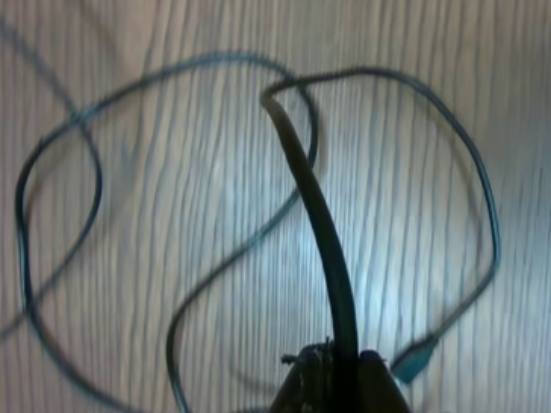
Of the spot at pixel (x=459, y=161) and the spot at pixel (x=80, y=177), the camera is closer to the spot at pixel (x=459, y=161).
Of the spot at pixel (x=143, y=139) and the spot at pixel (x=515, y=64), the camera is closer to the spot at pixel (x=515, y=64).
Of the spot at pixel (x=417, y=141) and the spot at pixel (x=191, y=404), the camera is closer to the spot at pixel (x=417, y=141).
